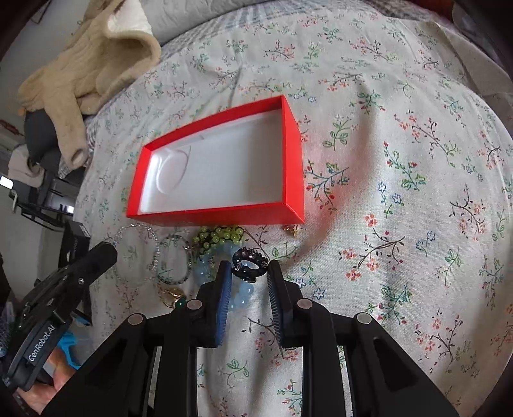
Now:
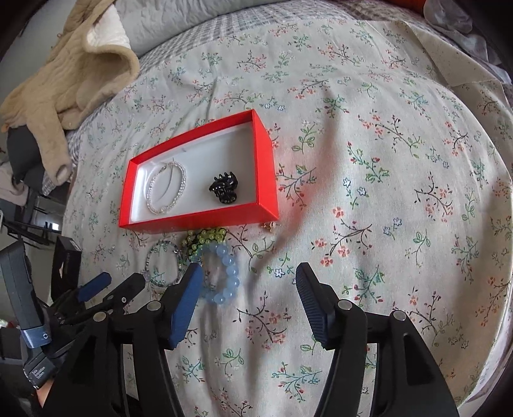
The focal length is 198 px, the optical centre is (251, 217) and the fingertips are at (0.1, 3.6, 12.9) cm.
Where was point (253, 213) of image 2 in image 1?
[276, 213]
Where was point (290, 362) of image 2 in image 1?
[299, 380]
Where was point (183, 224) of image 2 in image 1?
[196, 218]
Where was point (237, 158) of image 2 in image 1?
[262, 150]
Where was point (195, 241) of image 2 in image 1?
[208, 239]
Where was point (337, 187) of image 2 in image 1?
[372, 192]
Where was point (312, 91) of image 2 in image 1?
[345, 84]
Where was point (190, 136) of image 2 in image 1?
[211, 122]
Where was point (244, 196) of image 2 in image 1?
[267, 193]
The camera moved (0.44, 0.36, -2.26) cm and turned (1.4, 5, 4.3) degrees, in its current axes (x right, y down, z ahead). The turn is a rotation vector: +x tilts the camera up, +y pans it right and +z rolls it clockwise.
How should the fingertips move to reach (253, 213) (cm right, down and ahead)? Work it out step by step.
Match in image 1: (276, 213)
Lens distortion: small
With the camera's turn undone = (276, 213) rotated by (-1.4, -5, -4.3) degrees = (258, 217)
Disparity in x = 258 - 253 = 5 px, too small to triangulate
Depth by eye ≈ 16.1 cm
Right of the camera = (x - centre x) · depth / focal length = (253 - 251) · 16.1 / 198 = 0.2 cm
Down from the camera = (y - centre y) · depth / focal length = (213 - 217) · 16.1 / 198 = -0.3 cm
Offset = (right, down, depth) - fingertips = (0.2, -0.3, 16.1) - (0.1, 3.6, 12.9) = (0.1, -3.9, 3.2) cm
Would closing now pinch that exact spot? no
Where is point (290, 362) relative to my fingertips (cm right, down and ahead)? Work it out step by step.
Match in image 1: (299, 380)
Lens distortion: too large to triangulate
Depth by eye ≈ 14.2 cm
Right of the camera ≈ 3.6 cm
Down from the camera ≈ 13.2 cm
Offset = (right, down, depth) - fingertips = (3.6, 13.2, 14.2) - (0.1, 3.6, 12.9) = (3.5, 9.6, 1.3) cm
Would closing now pinch that exact spot? no
